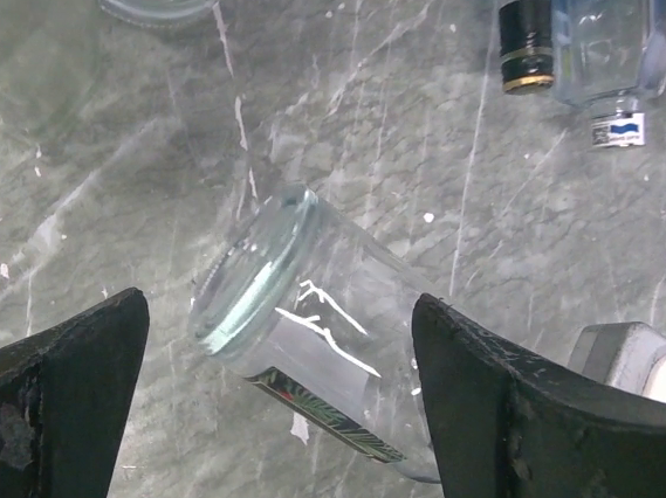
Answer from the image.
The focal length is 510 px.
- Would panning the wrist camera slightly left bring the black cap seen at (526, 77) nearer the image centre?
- no
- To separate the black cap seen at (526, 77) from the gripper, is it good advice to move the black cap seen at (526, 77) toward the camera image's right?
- yes
